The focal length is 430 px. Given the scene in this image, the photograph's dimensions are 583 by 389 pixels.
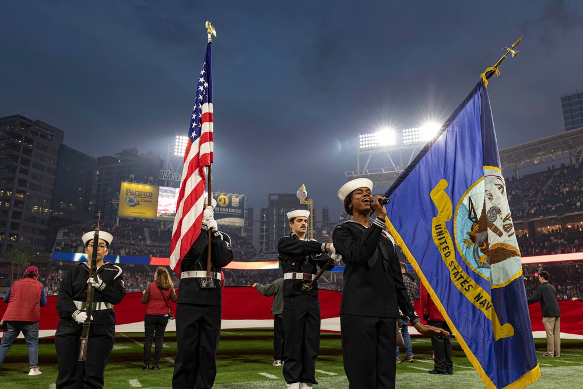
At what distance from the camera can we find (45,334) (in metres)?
15.2

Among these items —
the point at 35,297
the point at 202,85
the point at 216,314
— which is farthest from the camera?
the point at 35,297

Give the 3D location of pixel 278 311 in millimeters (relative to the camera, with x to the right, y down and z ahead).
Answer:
(-307, 2726, 10070)

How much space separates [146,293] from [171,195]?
4936 cm

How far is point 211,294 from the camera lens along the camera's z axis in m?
5.37

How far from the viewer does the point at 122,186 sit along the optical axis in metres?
54.3

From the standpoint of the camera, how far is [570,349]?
13.1m

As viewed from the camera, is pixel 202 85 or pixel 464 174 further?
pixel 202 85

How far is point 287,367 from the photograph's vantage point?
6352 millimetres

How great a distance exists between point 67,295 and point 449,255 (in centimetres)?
487

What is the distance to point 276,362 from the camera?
9594 mm

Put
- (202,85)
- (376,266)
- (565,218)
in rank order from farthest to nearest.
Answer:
(565,218)
(202,85)
(376,266)

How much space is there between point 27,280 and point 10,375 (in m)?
1.97

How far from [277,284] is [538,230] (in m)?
40.1

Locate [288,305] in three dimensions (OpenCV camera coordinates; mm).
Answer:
(-50, 1743, 6742)

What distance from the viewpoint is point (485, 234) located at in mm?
5312

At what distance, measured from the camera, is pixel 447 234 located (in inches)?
216

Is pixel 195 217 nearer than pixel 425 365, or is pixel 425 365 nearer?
pixel 195 217

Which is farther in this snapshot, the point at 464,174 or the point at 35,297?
the point at 35,297

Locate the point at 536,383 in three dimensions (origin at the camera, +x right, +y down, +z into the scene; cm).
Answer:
(426, 329, 750)

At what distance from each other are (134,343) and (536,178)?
49.3 meters

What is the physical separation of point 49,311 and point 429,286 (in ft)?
48.6

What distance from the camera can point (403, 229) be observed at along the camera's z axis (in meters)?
5.81
